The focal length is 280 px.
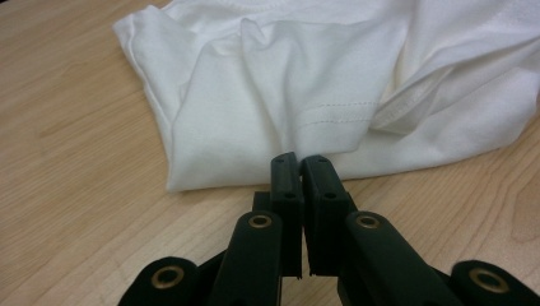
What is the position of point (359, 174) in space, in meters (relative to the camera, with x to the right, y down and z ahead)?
(0.045, 0.010, 0.138)

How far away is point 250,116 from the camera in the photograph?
13.5 cm

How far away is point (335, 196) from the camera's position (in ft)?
0.245

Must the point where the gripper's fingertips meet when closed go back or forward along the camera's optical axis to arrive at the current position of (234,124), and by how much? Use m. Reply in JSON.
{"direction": "forward", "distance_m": 0.020}

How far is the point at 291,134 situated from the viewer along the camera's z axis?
110 mm

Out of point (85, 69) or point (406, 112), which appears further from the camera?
point (85, 69)

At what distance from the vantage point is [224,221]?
137mm

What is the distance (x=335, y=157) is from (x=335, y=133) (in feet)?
0.082

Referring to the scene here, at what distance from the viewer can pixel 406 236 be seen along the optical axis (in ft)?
0.408

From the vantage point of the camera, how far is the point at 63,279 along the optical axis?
0.131 meters

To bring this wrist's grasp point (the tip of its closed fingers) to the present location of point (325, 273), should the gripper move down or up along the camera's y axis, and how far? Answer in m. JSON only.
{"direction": "down", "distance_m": 0.026}

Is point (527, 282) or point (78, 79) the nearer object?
point (527, 282)

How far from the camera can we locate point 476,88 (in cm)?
13.0

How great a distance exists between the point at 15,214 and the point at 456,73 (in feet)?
0.759

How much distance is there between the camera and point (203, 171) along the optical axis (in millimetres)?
135

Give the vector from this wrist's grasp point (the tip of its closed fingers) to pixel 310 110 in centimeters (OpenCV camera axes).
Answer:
(0.5, -2.3, -1.0)

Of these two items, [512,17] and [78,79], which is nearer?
[512,17]

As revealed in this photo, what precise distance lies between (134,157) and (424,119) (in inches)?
6.35

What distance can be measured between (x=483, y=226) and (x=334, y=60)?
10.0 centimetres

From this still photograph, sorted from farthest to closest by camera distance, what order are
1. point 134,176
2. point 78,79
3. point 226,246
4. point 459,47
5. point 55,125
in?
point 78,79
point 55,125
point 134,176
point 226,246
point 459,47

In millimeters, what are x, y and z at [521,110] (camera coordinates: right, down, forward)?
(115, -20, 125)

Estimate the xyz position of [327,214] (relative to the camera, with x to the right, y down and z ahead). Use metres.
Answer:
(0.015, 0.016, 0.074)

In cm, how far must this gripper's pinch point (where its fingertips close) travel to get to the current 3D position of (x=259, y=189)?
3.4

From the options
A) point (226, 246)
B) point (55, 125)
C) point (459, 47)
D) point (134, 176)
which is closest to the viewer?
point (459, 47)

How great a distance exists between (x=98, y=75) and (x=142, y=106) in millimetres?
58

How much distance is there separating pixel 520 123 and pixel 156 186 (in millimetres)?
185

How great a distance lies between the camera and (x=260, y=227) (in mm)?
68
